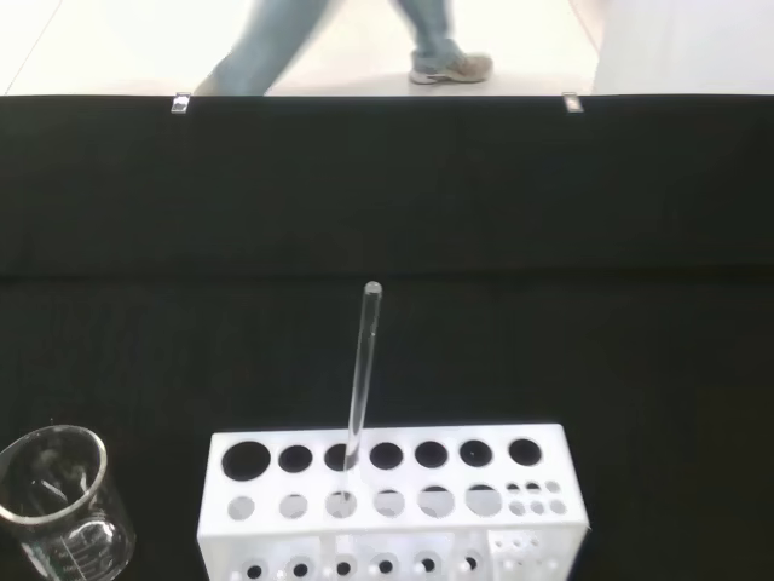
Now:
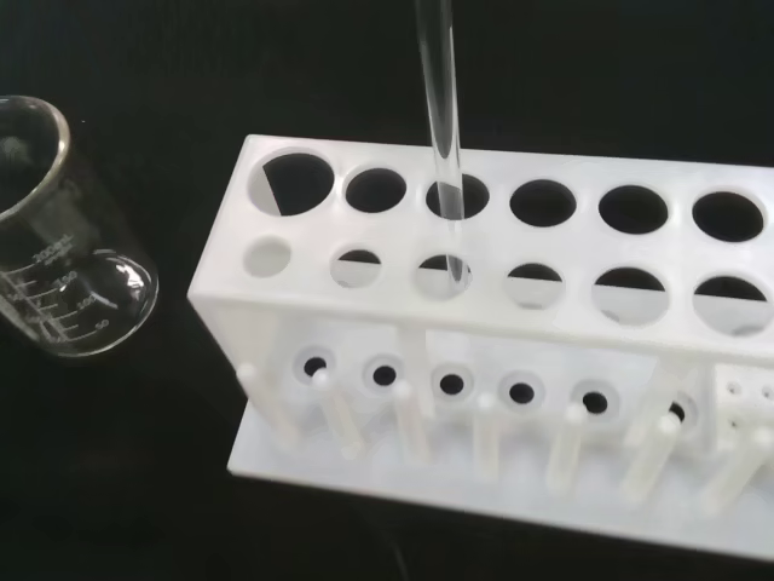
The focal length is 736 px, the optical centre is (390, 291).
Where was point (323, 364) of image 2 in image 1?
[259, 570]
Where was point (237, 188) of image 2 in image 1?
[214, 467]
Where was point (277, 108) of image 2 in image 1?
[197, 396]
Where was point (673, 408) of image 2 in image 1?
[467, 559]
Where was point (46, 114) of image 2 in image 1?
[83, 435]
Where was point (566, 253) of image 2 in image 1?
[402, 482]
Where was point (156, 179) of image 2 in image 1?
[117, 457]
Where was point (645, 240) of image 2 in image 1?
[439, 469]
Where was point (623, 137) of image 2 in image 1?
[420, 395]
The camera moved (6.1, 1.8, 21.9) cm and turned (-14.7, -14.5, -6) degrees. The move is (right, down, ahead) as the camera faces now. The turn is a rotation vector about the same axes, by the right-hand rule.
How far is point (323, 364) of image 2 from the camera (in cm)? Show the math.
Same point in image 1: (259, 570)
Lens distortion: small
Without the rotation = (259, 570) rotated by (14.7, 14.5, 6) degrees = (433, 362)
Disparity in x = 433 - 323 = 110 px
Pixels from centre = 433 - 390 = 43 px
Depth = (focal length · move right - pixels from centre · move ahead) / disparity = (736 · 6.1 - 43 · 21.9) / 110 = (4489.6 - 941.7) / 110 = 3547.9 / 110 = 32.3 cm
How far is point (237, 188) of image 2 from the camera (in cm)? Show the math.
Same point in image 1: (214, 467)
Lens distortion: small
Without the rotation = (214, 467) rotated by (14.7, 14.5, 6) degrees = (399, 263)
Disparity in x = 399 - 237 = 162 px
Pixels from centre = 399 - 390 = 9 px
Depth = (focal length · move right - pixels from centre · move ahead) / disparity = (736 · 6.1 - 9 · 21.9) / 162 = (4489.6 - 197.1) / 162 = 4292.5 / 162 = 26.5 cm
